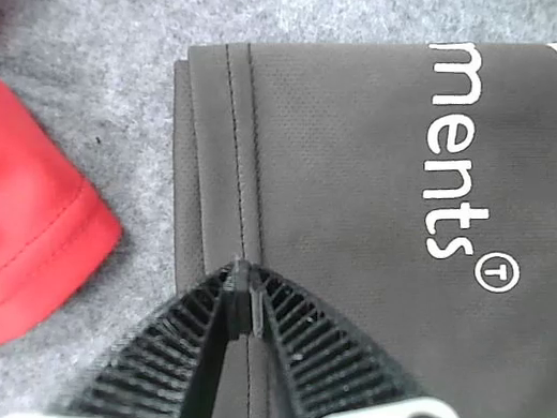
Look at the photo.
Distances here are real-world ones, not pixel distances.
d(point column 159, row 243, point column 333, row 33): 9.0 centimeters.
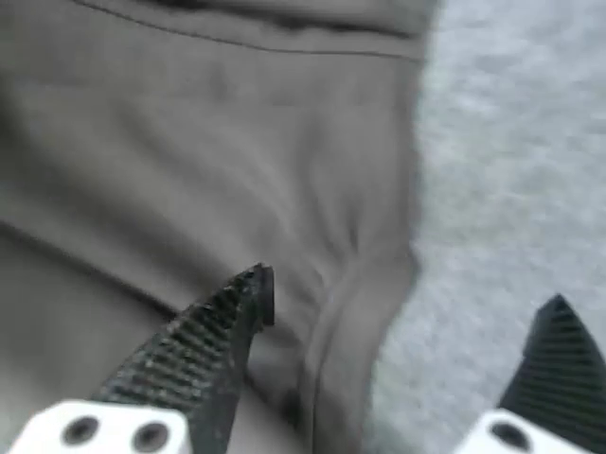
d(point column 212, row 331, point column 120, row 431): 3.4 centimeters.
